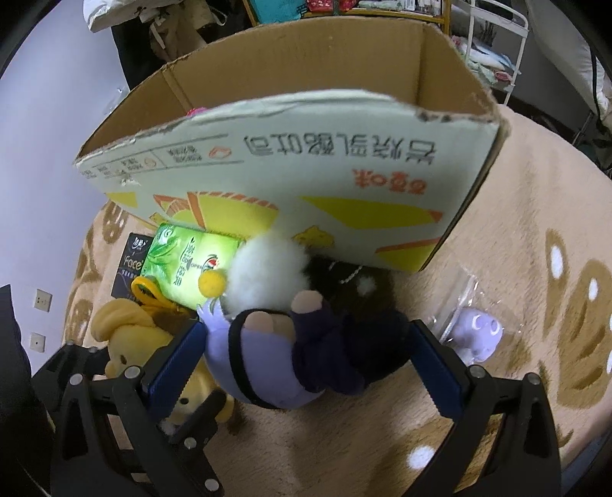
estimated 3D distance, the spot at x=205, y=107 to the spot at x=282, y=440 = 12.2in
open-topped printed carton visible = true
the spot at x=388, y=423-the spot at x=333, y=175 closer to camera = the spot at x=333, y=175
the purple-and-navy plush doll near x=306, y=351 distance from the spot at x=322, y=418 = 2.8in
